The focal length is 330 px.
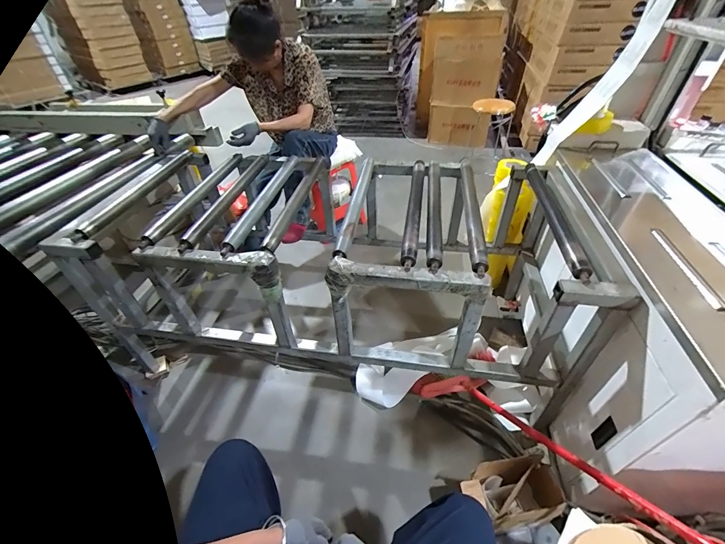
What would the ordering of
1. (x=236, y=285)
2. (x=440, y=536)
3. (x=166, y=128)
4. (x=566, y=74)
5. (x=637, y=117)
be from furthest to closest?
(x=566, y=74)
(x=236, y=285)
(x=166, y=128)
(x=637, y=117)
(x=440, y=536)

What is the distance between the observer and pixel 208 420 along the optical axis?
49.63 inches

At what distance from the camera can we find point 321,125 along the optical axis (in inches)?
63.28

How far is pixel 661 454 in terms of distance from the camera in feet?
2.139

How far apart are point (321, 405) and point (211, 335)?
0.478 meters

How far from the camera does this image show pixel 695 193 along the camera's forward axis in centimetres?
94.0

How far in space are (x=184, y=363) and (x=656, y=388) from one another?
5.155 ft

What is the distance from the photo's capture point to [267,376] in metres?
1.334

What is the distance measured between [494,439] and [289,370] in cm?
80.3

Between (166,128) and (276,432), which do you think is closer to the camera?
(276,432)

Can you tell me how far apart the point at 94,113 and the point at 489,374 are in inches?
74.36

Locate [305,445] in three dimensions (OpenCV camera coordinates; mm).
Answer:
(-198, 605, 1147)

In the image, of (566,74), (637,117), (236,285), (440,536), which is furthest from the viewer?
(566,74)

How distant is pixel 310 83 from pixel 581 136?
1.042 m

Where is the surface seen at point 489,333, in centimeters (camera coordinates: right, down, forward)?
(53.8, 26.4, 140.1)

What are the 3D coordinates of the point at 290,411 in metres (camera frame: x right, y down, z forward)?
(-0.274, 0.527, 1.248)

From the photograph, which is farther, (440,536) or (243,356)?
(243,356)

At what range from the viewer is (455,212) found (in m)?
1.312

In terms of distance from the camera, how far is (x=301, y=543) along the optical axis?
0.538m

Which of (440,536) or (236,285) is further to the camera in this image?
(236,285)

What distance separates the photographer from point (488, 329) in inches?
56.10

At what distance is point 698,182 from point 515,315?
2.425 ft

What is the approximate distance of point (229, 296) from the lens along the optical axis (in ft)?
5.695
